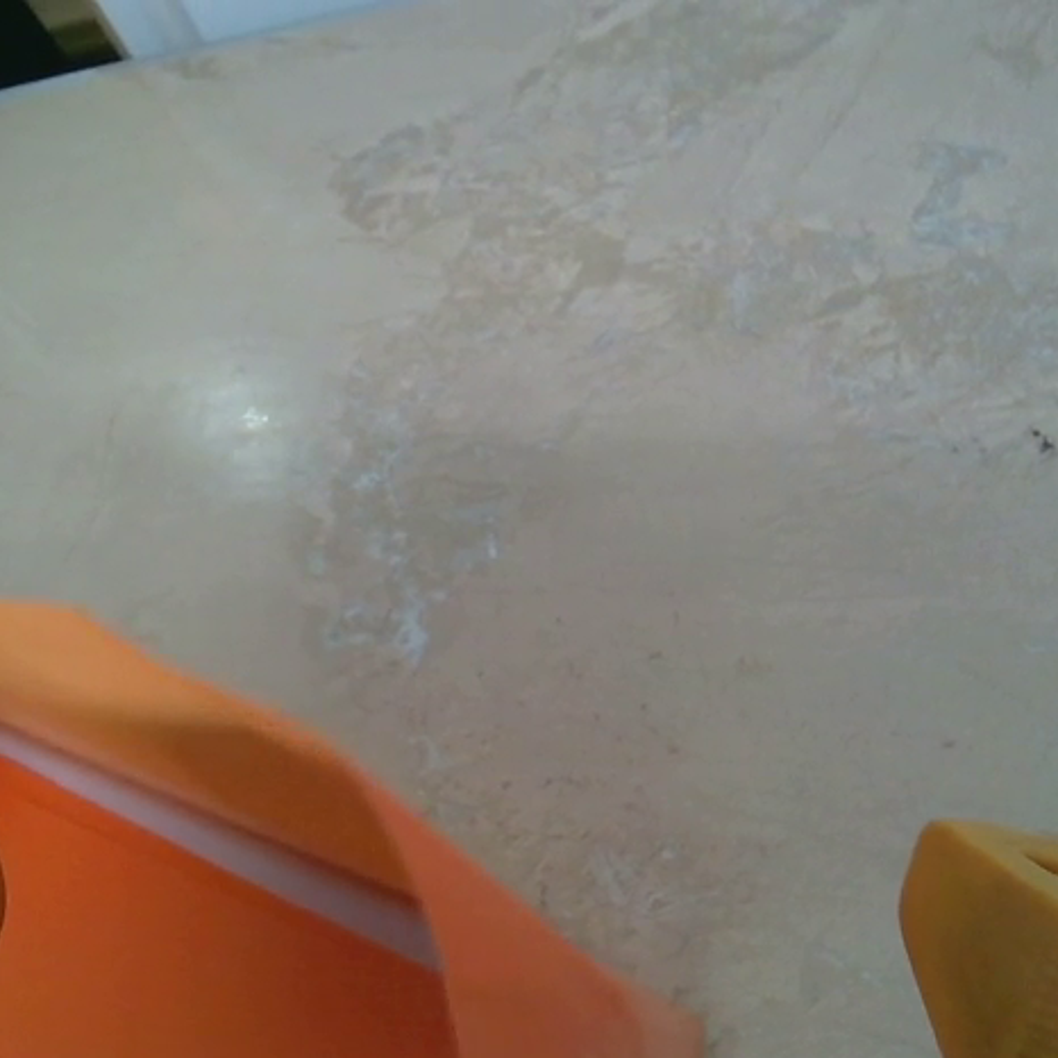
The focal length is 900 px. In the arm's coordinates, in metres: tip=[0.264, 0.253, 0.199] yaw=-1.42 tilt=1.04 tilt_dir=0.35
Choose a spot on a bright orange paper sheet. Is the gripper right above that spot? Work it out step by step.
Bright orange paper sheet: at (144, 970)
Spot straight below the gripper: (664, 996)
Gap right in the picture ≈ -0.159 m
Gap up in the picture ≈ 0.009 m
Picture right, in the arm's axes = (cos(yaw), sin(yaw)) = (cos(-1.42), sin(-1.42)) = (0.150, -0.989)
Picture up, in the arm's axes = (-sin(yaw), cos(yaw)) = (0.989, 0.150)
Move = gap right * picture right + gap up * picture up = -0.159 * (0.150, -0.989) + 0.009 * (0.989, 0.150) = (-0.015, 0.159) m
Target = tip + move = (0.264, 0.253) + (-0.015, 0.159) = (0.249, 0.412) m
Distance to move = sqrt((-0.015)^2 + 0.159^2) = 0.160 m
Lined up (within 0.02 m)? 0.160 >= 0.02, so no
